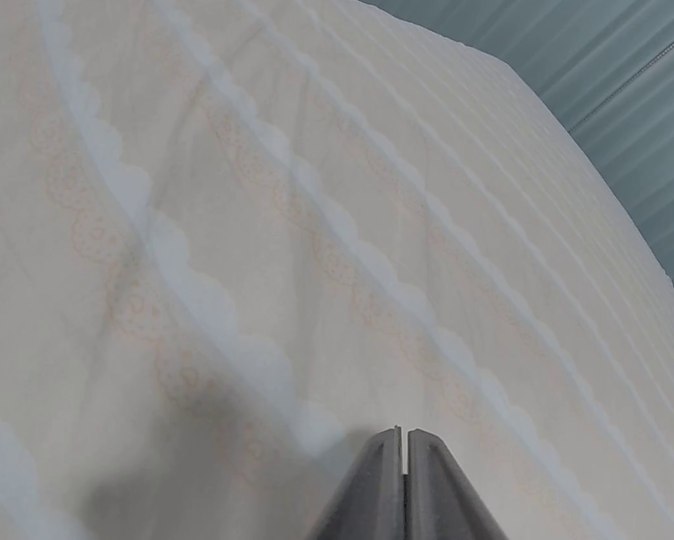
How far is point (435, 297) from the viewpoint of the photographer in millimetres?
168

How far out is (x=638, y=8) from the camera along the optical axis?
68.8 centimetres

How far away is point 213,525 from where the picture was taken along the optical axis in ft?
0.262

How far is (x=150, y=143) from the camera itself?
134mm

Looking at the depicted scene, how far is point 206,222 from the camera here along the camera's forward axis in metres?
0.129

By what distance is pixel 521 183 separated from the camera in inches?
12.71

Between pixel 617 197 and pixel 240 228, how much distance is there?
1.489m

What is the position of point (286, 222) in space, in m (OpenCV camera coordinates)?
(-0.022, -0.021, 0.148)

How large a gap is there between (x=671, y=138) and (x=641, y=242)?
0.575 m

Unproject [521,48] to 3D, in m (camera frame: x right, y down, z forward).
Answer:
(0.724, -0.932, 1.070)

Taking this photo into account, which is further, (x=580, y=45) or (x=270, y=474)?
(x=580, y=45)

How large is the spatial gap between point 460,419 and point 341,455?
0.061 meters

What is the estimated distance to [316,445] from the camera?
0.105 meters

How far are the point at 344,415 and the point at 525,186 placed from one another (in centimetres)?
33.0

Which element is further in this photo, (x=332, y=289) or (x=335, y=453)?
(x=332, y=289)

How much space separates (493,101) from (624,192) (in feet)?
3.370

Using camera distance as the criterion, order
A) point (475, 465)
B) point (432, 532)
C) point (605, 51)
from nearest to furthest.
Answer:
1. point (432, 532)
2. point (475, 465)
3. point (605, 51)

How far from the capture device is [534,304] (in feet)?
0.698

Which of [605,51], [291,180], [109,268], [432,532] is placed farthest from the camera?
[605,51]

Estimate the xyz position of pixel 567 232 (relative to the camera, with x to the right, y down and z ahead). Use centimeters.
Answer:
(26.9, -4.5, 32.8)

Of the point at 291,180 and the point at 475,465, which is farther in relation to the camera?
the point at 291,180

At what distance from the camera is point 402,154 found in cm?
22.4

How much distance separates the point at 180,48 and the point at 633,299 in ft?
1.932
